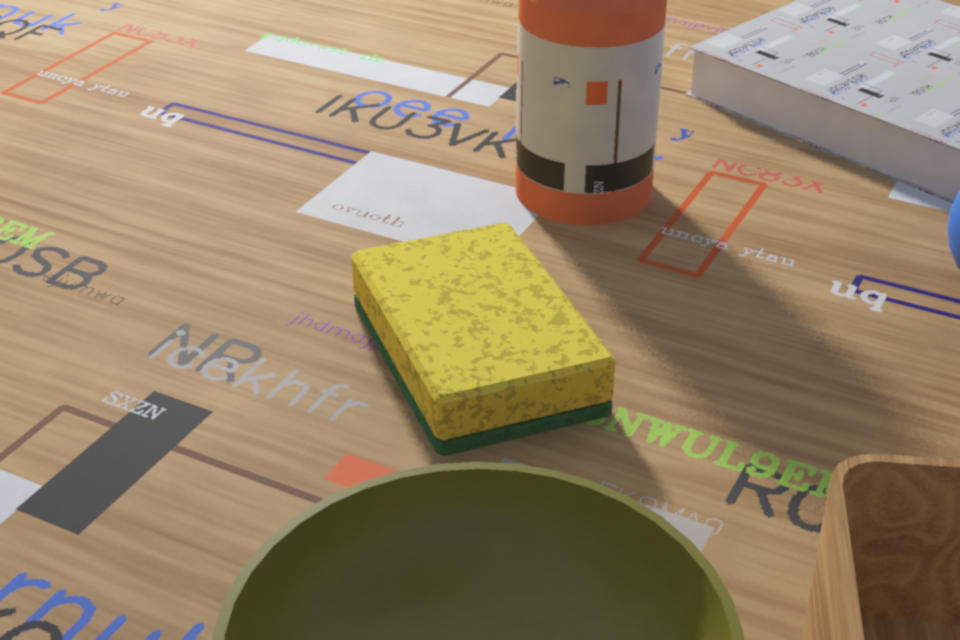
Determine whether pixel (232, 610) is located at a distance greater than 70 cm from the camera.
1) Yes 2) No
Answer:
2) No
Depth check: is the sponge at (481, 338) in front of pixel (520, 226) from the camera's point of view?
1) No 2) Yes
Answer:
2) Yes
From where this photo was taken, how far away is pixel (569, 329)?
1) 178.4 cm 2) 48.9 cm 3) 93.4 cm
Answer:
2) 48.9 cm
